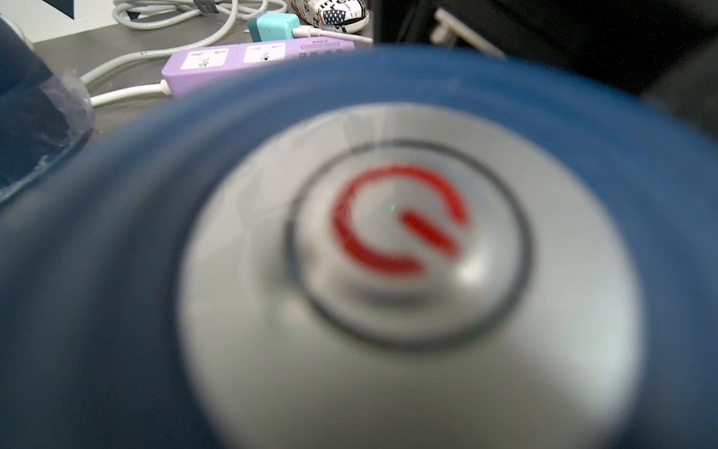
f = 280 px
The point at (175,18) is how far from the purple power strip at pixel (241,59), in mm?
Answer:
Somewhere around 253 mm.
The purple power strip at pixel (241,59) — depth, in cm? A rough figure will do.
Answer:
Approximately 23 cm.
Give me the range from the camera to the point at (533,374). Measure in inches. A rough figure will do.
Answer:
Roughly 2 in.
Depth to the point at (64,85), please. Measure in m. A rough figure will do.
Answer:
The point at (64,85) sits about 0.12 m away.
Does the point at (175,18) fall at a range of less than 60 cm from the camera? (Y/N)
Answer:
Y
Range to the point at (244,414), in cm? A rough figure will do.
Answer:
Depth: 6 cm.
